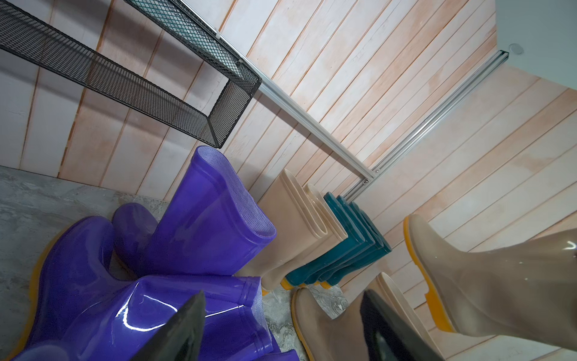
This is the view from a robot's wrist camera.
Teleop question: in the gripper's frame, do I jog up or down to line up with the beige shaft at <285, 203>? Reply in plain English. The gripper should go down.
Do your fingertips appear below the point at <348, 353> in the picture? No.
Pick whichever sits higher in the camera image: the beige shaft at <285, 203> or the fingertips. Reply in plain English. In the camera image, the beige shaft at <285, 203> appears higher than the fingertips.
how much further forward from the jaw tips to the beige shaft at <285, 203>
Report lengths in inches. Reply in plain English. About 11 inches.
